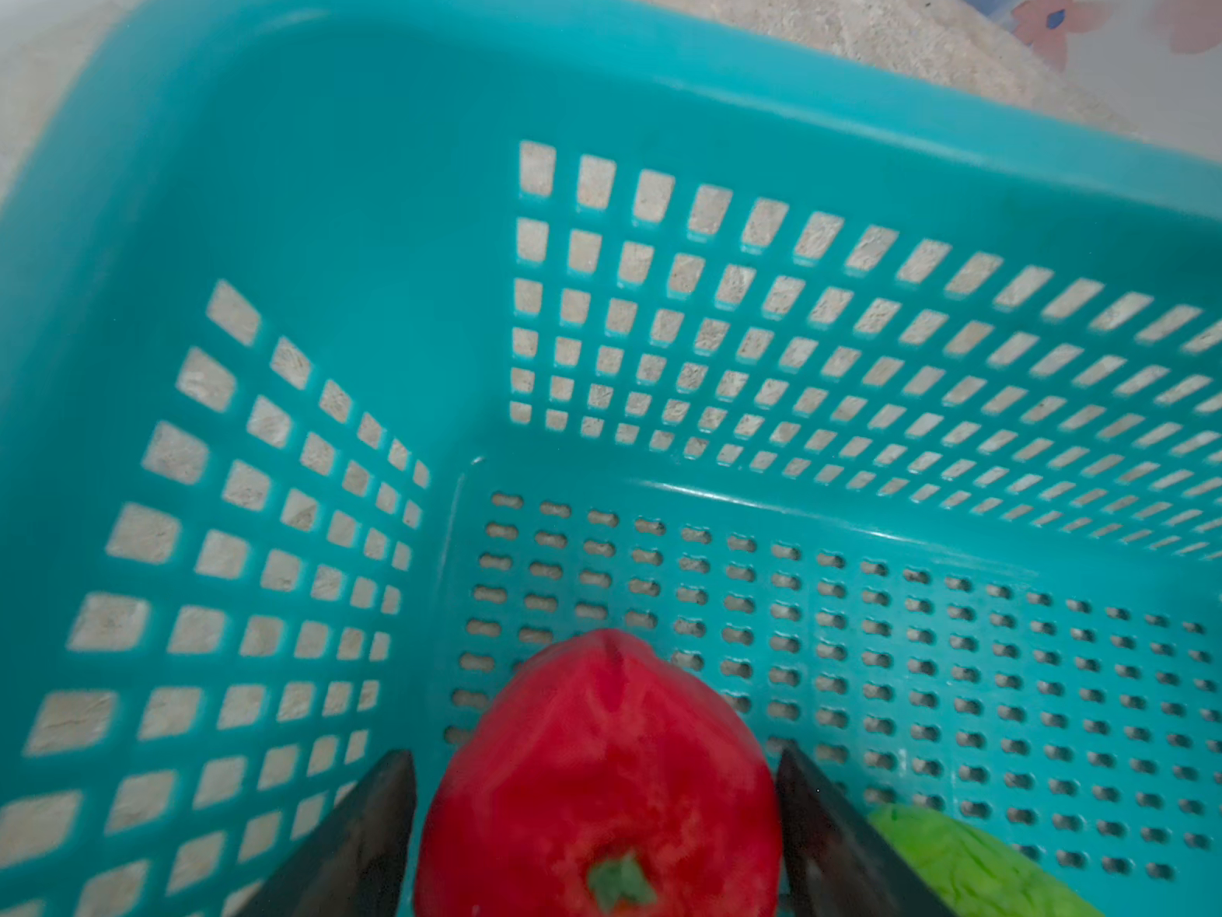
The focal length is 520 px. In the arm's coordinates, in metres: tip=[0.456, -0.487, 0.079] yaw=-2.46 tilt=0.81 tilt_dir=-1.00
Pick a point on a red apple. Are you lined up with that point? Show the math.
Red apple: at (599, 797)
Where the gripper would land if lowered straight down: (598, 768)
Offset right in the picture ≈ -0.001 m
Offset up in the picture ≈ 0.000 m
Picture right, in the arm's axes = (cos(yaw), sin(yaw)) = (cos(-2.46), sin(-2.46)) = (-0.777, -0.630)
Picture up, in the arm's axes = (-sin(yaw), cos(yaw)) = (0.630, -0.777)
Move = offset right * picture right + offset up * picture up = -0.001 * (-0.777, -0.630) + 0.000 * (0.630, -0.777) = (0.001, 0.001) m
New position = tip + move = (0.456, -0.487) + (0.001, 0.001) = (0.457, -0.486) m
Length of the move = sqrt(0.001^2 + 0.001^2) = 0.001 m
Lined up (within 0.02 m)? 0.001 < 0.02, so yes
